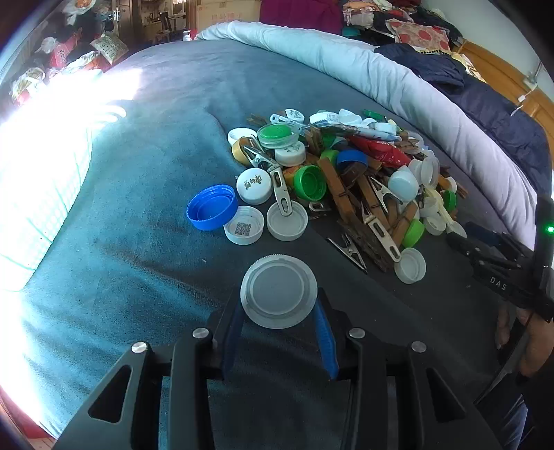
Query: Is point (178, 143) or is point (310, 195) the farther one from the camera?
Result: point (178, 143)
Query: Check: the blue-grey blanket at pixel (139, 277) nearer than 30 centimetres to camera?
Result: yes
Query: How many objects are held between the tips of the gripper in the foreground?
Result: One.
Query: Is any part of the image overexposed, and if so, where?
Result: Yes, along the left side.
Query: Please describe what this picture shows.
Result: A pile of assorted plastic bottle caps and clothes pegs lies on a blue-grey fabric surface, with a black gripper in the foreground and bedding and clothes in the background.
